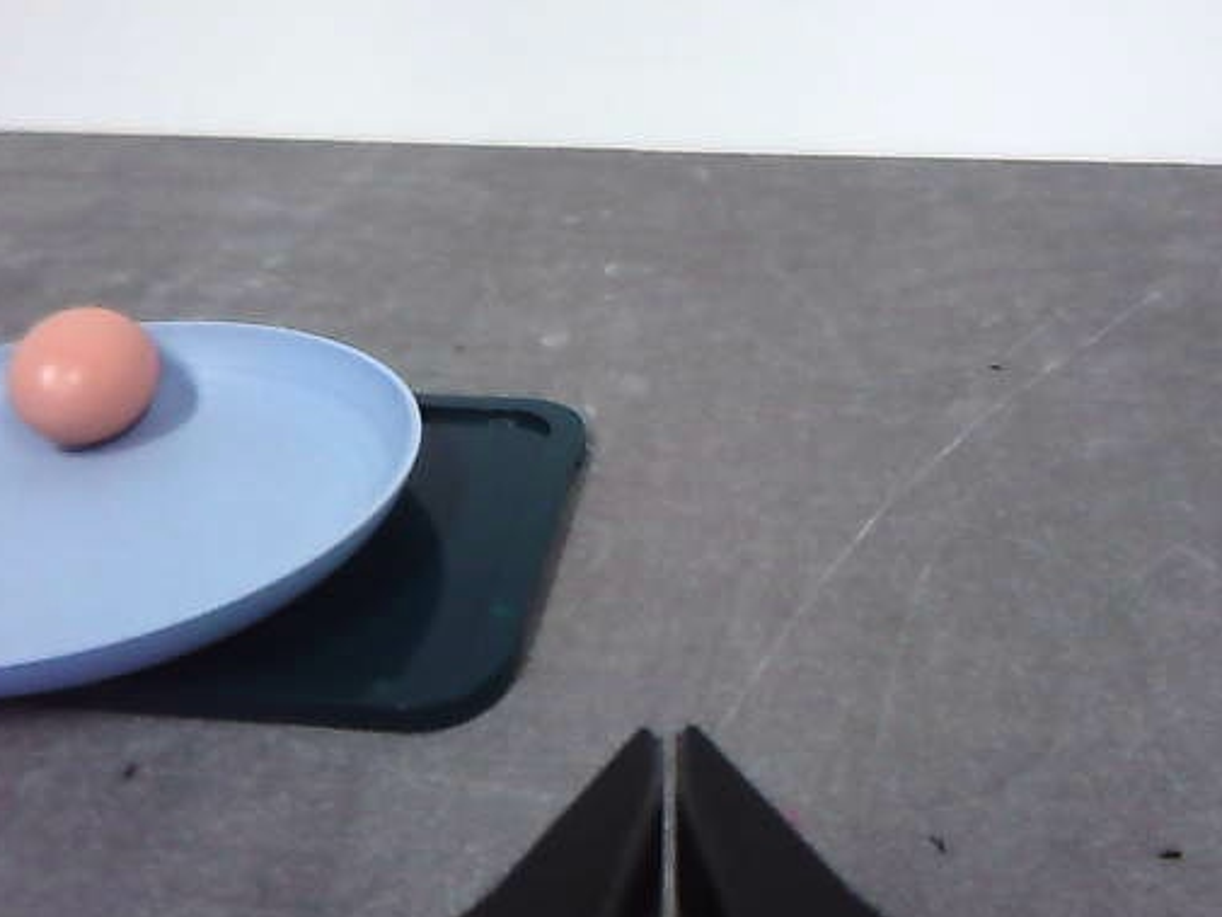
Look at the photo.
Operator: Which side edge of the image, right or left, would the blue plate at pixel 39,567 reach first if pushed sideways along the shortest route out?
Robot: Left
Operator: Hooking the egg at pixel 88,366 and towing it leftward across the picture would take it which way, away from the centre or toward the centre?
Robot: Away from the centre
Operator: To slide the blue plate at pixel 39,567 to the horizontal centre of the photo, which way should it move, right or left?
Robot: Right
